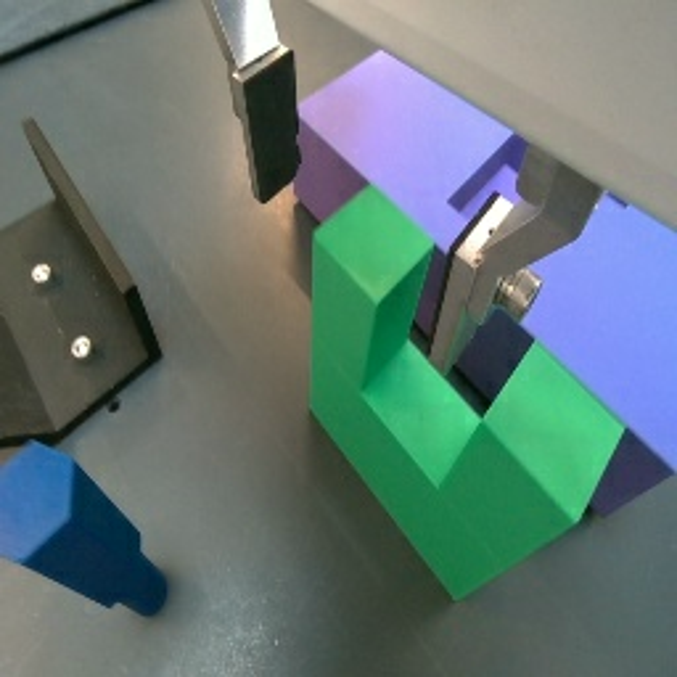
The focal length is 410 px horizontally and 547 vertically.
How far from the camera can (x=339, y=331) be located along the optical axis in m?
0.157

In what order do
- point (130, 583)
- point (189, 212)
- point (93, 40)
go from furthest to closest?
1. point (93, 40)
2. point (189, 212)
3. point (130, 583)

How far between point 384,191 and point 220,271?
0.357 feet

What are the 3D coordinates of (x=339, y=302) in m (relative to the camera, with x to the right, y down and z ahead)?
(0.003, -0.009, 0.147)

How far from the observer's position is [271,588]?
0.185m

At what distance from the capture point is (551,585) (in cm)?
19.3

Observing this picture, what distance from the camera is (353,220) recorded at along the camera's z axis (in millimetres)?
144

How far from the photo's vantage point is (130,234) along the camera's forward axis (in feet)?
0.876

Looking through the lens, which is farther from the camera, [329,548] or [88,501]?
[329,548]

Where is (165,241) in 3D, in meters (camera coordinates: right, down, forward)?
(-0.107, -0.047, 0.266)

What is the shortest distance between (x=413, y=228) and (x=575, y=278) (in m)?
0.108

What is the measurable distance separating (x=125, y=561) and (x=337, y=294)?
9.6cm

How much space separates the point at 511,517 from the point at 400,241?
0.074 meters

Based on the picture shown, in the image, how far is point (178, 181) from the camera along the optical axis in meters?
0.290

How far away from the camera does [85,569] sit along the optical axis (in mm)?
114

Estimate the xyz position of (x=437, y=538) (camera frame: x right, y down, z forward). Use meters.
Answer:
(0.044, 0.063, 0.171)

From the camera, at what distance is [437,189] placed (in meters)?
0.222

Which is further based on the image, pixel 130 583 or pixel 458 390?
pixel 458 390

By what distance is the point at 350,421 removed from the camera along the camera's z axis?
0.188 meters

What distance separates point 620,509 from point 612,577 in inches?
1.12

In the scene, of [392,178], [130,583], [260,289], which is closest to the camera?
[130,583]

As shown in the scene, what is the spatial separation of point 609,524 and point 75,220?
0.301 m
